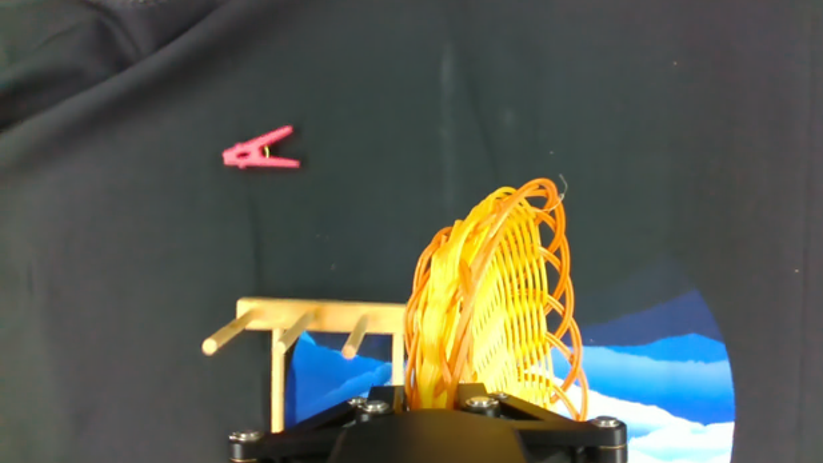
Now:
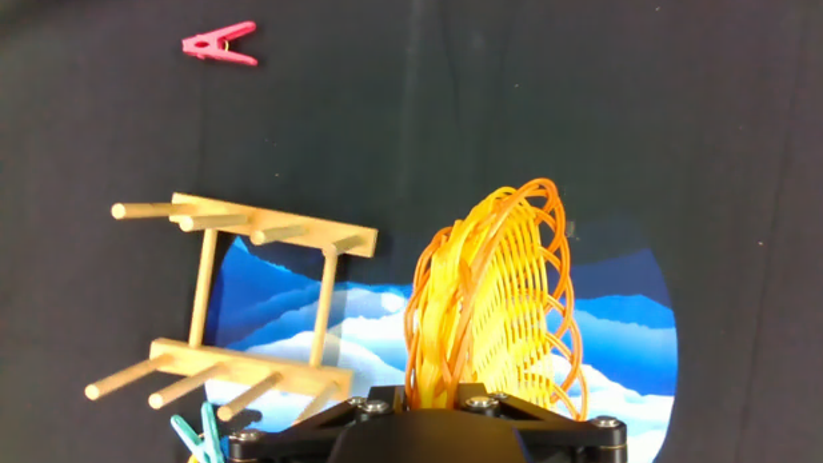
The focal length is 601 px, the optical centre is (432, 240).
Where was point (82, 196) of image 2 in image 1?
[145, 314]
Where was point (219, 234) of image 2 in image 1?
[286, 332]
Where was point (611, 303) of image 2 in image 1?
[669, 344]
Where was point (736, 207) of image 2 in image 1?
[771, 241]
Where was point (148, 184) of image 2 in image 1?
[209, 293]
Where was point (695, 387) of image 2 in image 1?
[753, 412]
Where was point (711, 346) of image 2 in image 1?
[763, 371]
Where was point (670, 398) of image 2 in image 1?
[729, 425]
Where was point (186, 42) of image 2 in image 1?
[227, 154]
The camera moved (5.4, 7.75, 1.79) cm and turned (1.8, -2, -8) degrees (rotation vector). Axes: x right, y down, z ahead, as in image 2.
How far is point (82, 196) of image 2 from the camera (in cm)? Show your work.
In image 1: (145, 314)
Lens distortion: small
With the camera's turn undone = (145, 314) rotated by (-1.8, 2, 8) degrees = (161, 293)
Shift in y = 293 − 196 = 97 px
Pixels from centre = 293 − 240 = 53 px
Depth = (focal length × move down − pixels from centre × move ahead) / shift = (601 × 7.75 − 53 × 1.79) / 97 = (4657.75 − 94.87) / 97 = 4562.88 / 97 = 47.0 cm
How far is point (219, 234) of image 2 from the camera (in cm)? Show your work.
In image 1: (286, 332)
Lens distortion: small
With the camera's turn undone = (286, 332) rotated by (-1.8, 2, 8) degrees = (295, 331)
Shift in y = 331 − 234 = 97 px
Pixels from centre = 331 − 240 = 91 px
Depth = (focal length × move down − pixels from centre × move ahead) / shift = (601 × 7.75 − 91 × 1.79) / 97 = (4657.75 − 162.89) / 97 = 4494.86 / 97 = 46.3 cm
